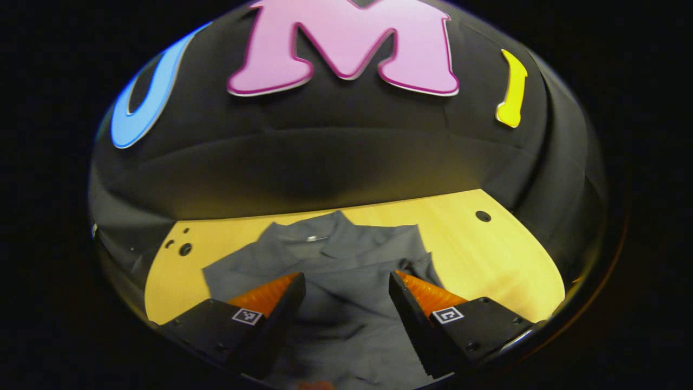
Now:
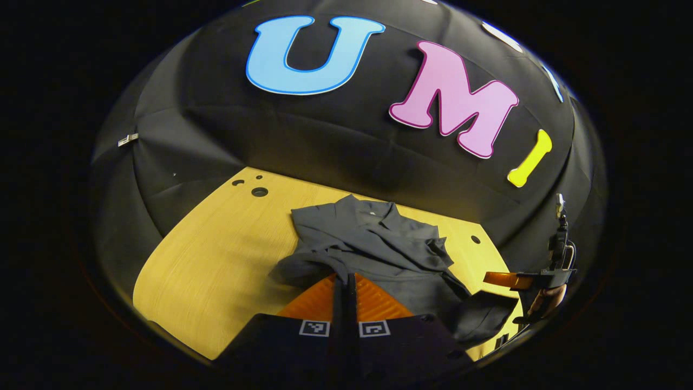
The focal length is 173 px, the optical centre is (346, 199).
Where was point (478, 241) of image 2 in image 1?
[488, 217]
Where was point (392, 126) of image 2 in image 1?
[250, 108]
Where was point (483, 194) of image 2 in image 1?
[471, 152]
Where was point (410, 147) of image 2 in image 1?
[301, 123]
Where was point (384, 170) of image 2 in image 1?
[290, 175]
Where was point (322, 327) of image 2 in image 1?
on the gripper
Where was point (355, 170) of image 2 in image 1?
[256, 190]
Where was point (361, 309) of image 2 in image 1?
on the gripper
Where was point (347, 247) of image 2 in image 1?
hidden
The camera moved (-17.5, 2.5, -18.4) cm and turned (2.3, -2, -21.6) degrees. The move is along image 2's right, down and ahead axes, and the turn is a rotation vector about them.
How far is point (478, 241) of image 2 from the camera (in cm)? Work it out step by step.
In image 1: (488, 217)
Lens distortion: too large to triangulate
Depth by eye: about 50.0 cm
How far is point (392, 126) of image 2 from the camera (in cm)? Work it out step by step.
In image 1: (250, 108)
Lens distortion: too large to triangulate
Depth by eye: about 37.4 cm
